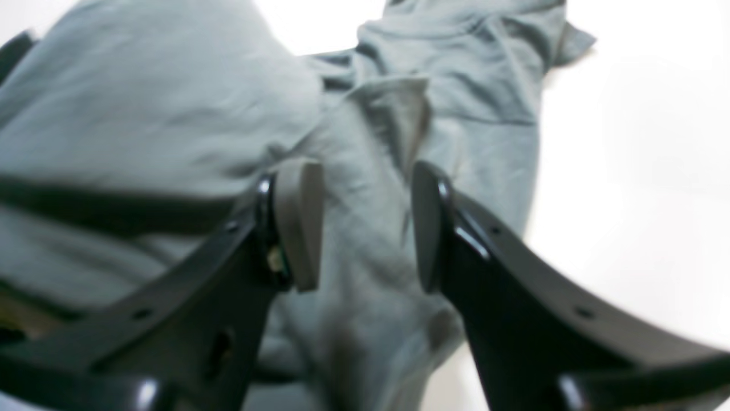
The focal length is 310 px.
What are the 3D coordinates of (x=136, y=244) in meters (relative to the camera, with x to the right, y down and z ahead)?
(-0.141, 0.023, 0.190)

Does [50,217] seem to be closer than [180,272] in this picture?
No

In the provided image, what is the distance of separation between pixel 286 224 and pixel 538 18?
0.248 metres

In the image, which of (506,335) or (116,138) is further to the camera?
(116,138)

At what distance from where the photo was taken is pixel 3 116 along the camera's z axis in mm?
208

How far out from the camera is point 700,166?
0.698 ft

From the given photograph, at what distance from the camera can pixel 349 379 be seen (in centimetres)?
14.9

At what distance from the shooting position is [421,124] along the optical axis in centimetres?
20.8

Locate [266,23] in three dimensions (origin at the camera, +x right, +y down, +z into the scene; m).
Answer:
(-0.079, -0.145, 0.247)

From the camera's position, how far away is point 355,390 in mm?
149

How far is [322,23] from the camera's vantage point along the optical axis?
25.0 cm

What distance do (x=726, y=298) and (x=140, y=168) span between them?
36.9 cm

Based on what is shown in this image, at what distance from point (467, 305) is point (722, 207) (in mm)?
243

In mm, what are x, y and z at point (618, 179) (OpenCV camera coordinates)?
(171, -18, 210)

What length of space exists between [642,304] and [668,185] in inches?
3.35

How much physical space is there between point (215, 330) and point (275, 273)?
0.090 ft

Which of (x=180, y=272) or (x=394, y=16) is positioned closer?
(x=180, y=272)

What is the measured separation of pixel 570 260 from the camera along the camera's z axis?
19.4 cm

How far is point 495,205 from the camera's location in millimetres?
197

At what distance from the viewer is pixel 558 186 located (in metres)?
0.208

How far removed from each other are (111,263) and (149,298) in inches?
6.65
